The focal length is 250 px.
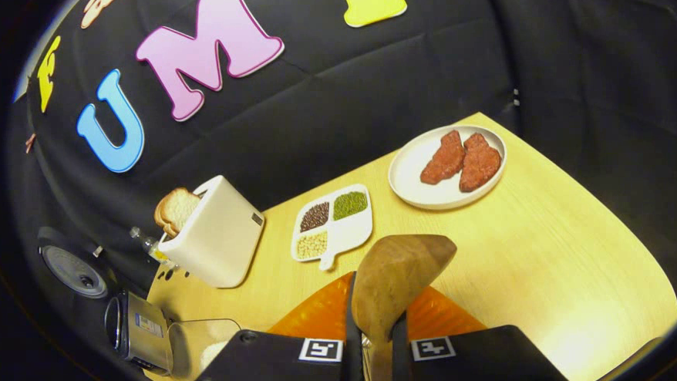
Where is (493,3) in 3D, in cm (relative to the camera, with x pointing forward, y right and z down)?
(39.0, 41.5, -58.7)

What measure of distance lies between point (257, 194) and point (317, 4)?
23.03 inches

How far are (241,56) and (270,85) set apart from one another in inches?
4.38

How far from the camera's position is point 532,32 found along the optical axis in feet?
1.190

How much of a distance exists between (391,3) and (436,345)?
0.674 metres

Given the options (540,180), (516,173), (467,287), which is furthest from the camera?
(516,173)

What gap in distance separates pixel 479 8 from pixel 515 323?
80.0 centimetres

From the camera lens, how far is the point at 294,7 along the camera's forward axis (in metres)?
0.414

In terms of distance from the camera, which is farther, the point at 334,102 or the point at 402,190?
the point at 334,102

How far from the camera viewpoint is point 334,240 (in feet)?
1.262

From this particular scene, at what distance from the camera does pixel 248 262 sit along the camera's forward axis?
1.486 ft

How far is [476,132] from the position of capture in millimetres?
379

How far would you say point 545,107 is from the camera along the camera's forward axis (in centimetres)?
49.4

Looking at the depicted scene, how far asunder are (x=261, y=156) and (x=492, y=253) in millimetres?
565

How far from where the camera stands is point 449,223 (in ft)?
1.000

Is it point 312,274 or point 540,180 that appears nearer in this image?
point 540,180

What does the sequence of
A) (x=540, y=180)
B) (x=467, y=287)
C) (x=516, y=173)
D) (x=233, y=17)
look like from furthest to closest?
(x=233, y=17), (x=516, y=173), (x=540, y=180), (x=467, y=287)

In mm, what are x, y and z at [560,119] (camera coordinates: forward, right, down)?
(463, 628, -211)

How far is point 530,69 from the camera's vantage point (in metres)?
0.457

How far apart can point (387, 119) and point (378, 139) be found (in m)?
0.065

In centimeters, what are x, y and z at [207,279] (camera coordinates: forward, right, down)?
(41.5, -26.6, 20.5)

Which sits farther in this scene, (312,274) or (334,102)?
(334,102)

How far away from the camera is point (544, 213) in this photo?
223mm
